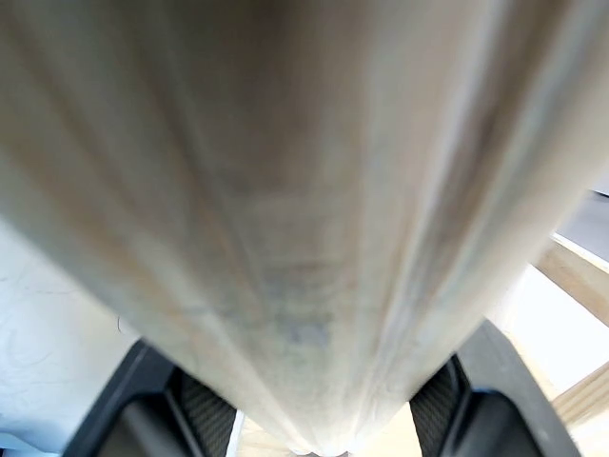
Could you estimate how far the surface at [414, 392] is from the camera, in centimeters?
7.1
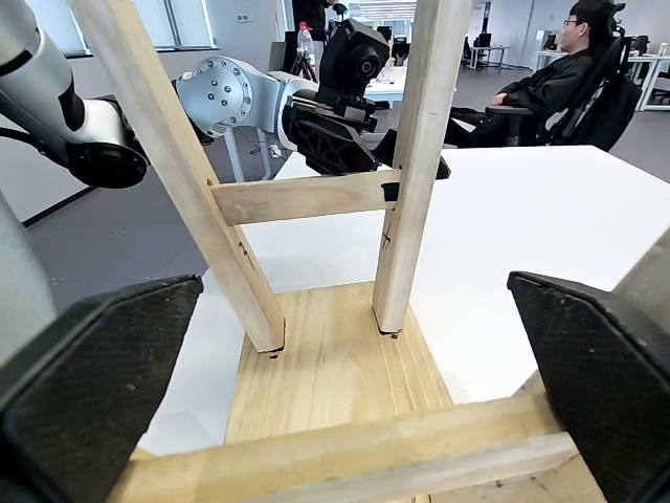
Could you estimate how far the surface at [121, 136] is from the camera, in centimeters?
31.8
